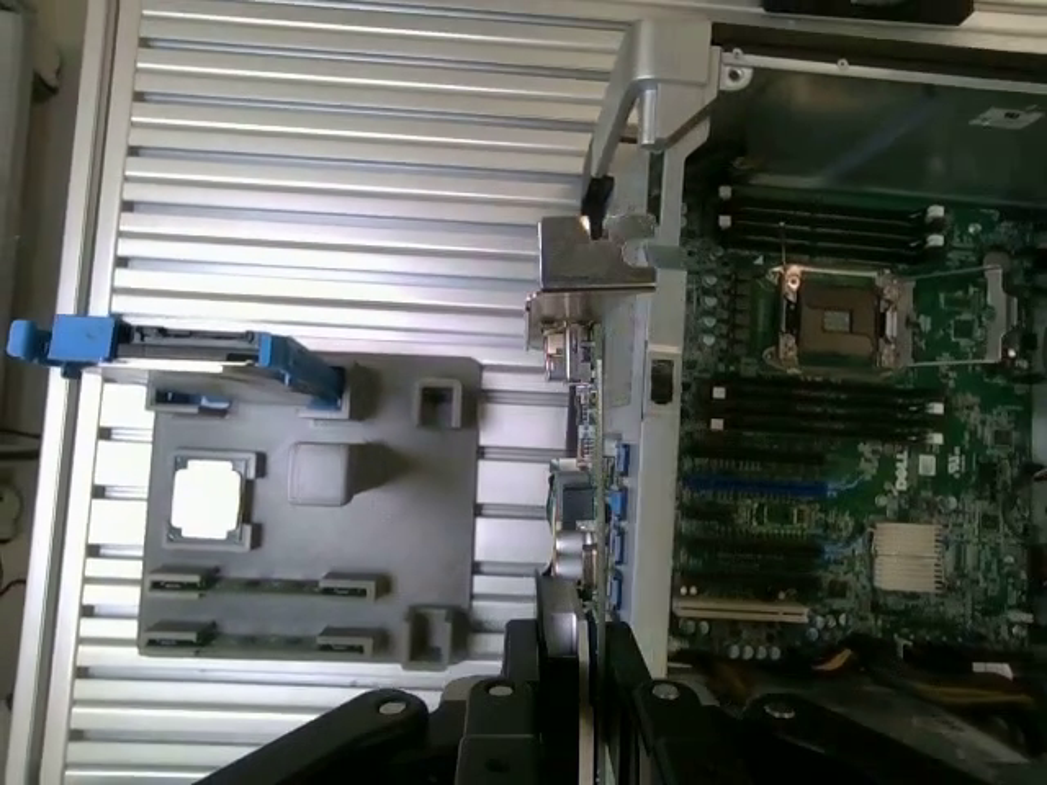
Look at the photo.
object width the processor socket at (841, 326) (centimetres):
8.5
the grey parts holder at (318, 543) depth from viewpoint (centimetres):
43.1
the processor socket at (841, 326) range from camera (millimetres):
438
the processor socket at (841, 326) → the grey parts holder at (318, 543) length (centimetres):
38.5
